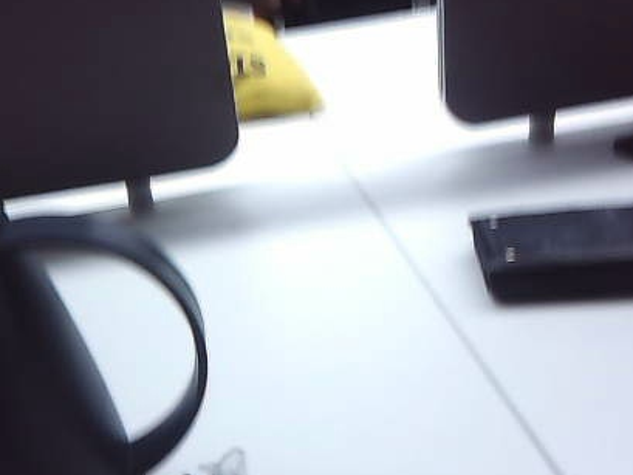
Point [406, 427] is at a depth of 364 millimeters.
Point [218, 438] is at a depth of 366 millimeters.
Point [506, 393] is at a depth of 381 millimeters.
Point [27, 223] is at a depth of 261 millimeters.
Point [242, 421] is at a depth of 376 millimeters.
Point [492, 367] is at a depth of 402 millimeters.
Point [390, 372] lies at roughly 405 millimeters from the camera.
